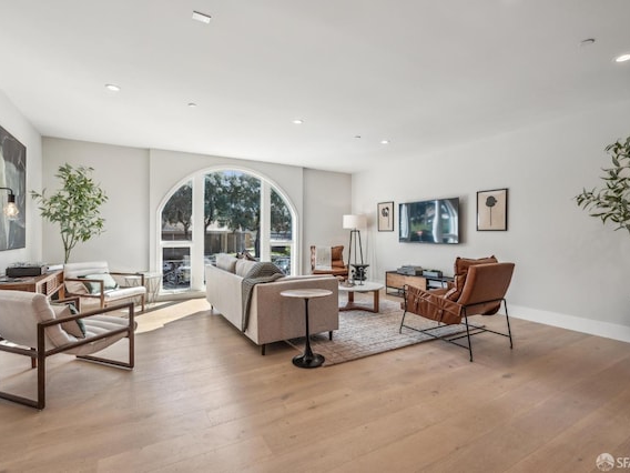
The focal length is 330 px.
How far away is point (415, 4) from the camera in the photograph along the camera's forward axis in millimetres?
2077

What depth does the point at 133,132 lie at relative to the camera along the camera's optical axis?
473 cm

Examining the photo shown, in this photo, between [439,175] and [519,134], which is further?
[439,175]

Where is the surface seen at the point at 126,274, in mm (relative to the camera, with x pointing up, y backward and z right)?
(-556, -4747, -2717)

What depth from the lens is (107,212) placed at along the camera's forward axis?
17.6 ft

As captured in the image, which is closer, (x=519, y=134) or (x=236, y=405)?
(x=236, y=405)

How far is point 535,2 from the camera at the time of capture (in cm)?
205

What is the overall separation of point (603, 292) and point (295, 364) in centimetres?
367

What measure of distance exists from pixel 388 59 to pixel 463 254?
3.61 metres

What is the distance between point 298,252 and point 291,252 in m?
0.20

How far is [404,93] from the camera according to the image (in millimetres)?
3420

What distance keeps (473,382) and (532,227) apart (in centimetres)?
277

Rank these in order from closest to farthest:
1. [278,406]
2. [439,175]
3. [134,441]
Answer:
[134,441], [278,406], [439,175]

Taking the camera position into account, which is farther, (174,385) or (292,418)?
(174,385)

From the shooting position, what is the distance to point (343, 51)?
2.63 m

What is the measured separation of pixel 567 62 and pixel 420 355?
290 cm

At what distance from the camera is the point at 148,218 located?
5.66m

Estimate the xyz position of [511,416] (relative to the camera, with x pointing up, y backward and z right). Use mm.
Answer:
(-1196, -2167, 1305)

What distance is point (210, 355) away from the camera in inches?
126

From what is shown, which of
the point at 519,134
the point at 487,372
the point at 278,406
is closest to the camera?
the point at 278,406

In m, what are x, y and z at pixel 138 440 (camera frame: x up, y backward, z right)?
(-1.19, -1.92, -1.03)

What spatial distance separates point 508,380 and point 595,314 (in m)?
2.10

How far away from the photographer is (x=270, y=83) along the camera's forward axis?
3.18 m
